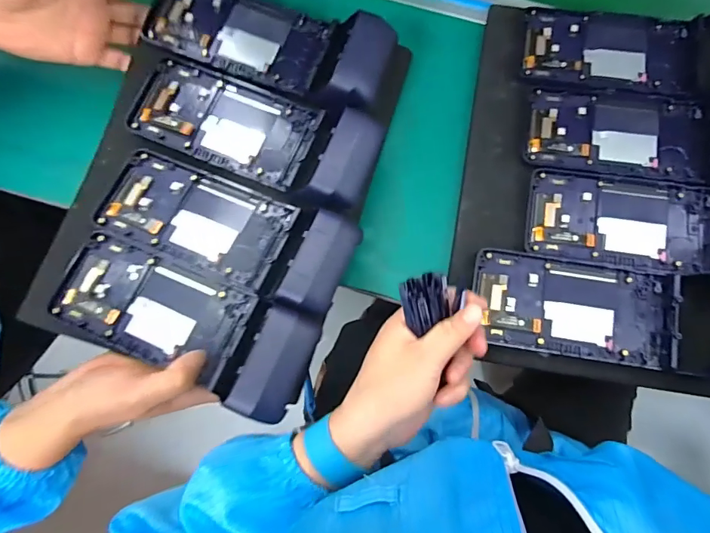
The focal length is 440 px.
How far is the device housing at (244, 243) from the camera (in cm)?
36.5
